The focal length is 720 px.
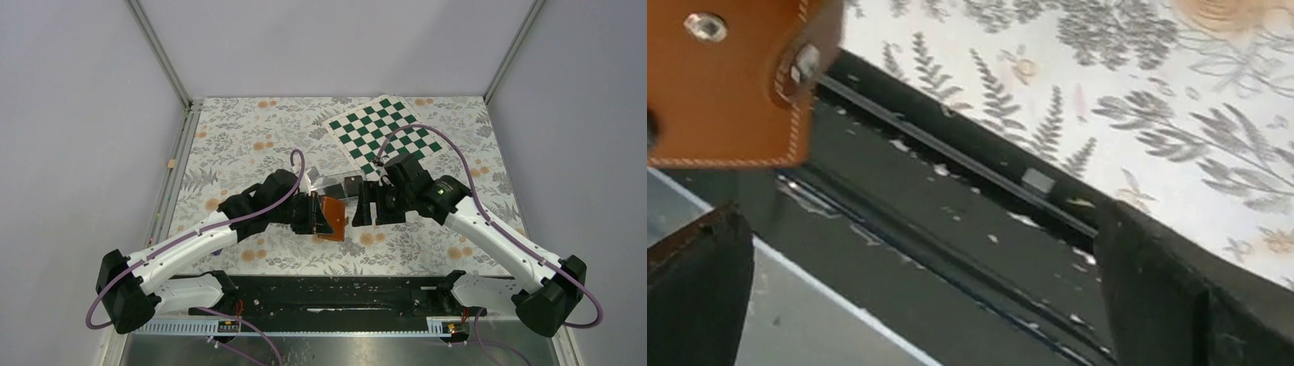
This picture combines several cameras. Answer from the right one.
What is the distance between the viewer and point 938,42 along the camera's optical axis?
336 millimetres

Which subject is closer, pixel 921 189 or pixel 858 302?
pixel 921 189

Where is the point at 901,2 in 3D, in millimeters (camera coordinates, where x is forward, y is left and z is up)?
(336, 33, 87)

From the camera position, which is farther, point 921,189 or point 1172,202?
point 921,189

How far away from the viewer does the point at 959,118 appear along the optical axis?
35.4cm

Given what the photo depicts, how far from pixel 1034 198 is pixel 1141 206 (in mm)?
54

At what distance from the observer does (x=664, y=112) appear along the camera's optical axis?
6.96 inches

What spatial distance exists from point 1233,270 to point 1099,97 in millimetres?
213

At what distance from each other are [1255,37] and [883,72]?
7.02 inches

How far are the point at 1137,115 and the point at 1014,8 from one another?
0.07 metres

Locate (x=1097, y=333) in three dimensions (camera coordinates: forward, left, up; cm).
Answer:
(36.7, -6.2, -7.4)

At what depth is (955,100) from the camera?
0.35 meters

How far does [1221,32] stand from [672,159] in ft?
0.67

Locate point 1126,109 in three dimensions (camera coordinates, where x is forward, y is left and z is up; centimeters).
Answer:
(30.9, -6.6, 3.2)

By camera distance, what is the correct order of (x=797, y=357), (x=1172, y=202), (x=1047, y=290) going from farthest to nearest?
(x=797, y=357) > (x=1047, y=290) > (x=1172, y=202)

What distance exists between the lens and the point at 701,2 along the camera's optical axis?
0.15 m

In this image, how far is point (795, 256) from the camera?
0.44 meters

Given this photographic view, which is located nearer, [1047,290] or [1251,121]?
[1251,121]

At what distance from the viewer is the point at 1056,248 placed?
1.168 ft

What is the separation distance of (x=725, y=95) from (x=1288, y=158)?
21.7cm

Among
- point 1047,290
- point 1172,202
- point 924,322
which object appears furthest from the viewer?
point 924,322

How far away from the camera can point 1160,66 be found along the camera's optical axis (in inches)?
11.57

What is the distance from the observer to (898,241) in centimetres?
40.2
